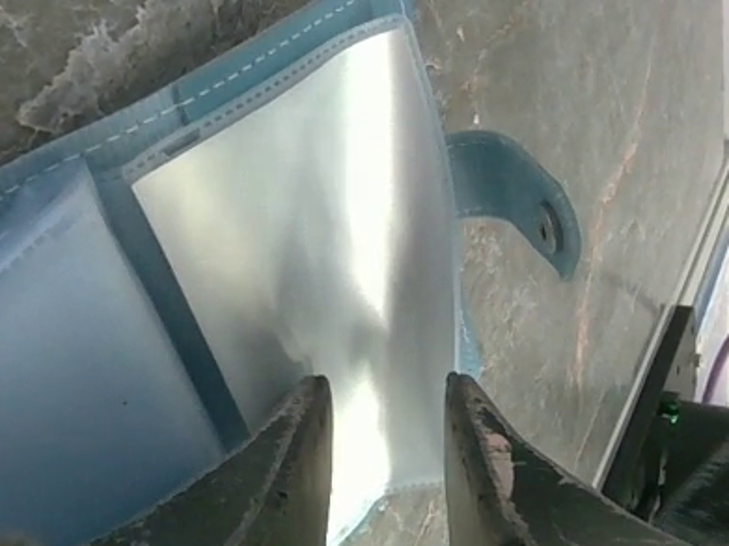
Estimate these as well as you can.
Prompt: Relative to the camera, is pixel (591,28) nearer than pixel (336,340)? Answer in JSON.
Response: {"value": false}

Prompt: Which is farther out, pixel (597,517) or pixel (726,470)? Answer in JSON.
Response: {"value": "pixel (726,470)"}

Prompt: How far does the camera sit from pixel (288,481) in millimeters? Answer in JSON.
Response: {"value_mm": 94}

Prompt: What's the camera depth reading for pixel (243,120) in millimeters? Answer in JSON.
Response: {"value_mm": 124}

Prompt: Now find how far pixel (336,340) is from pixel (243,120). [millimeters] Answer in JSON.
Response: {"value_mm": 44}

